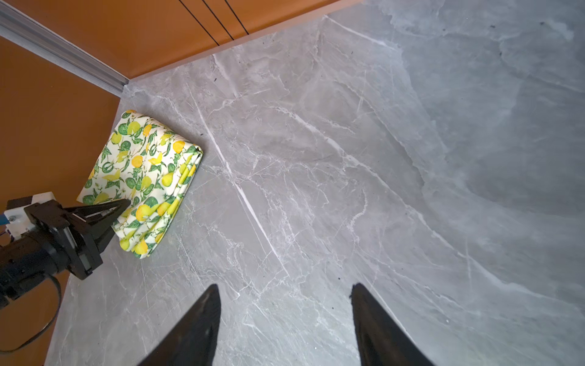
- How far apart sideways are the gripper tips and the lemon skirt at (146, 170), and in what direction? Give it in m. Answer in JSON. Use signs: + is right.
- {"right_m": -0.230}
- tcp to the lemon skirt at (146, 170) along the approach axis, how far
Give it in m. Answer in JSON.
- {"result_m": 0.253}
